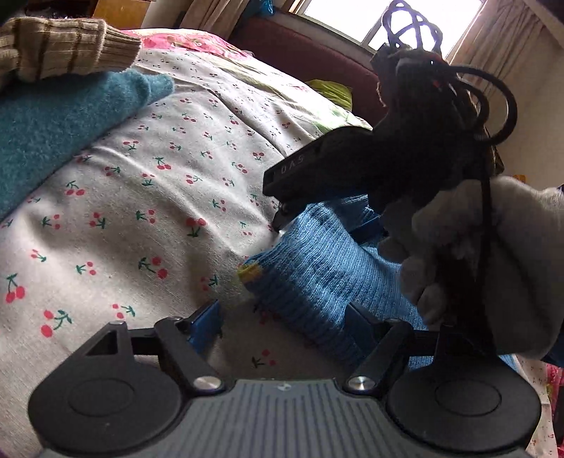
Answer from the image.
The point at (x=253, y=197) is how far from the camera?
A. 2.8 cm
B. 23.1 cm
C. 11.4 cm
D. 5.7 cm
B

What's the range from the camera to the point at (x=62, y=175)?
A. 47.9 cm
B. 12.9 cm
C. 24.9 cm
B

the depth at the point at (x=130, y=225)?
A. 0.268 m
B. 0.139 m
B

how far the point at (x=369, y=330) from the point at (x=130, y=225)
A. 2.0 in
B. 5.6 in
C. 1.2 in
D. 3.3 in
B

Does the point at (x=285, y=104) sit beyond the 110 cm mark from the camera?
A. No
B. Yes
A

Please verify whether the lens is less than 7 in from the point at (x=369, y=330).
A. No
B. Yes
B

